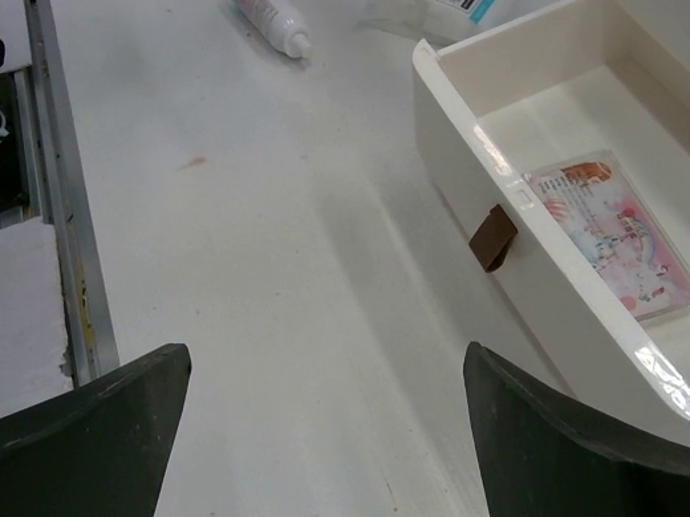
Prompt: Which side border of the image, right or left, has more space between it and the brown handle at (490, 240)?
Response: left

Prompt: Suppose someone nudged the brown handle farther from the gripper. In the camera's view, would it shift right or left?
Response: right

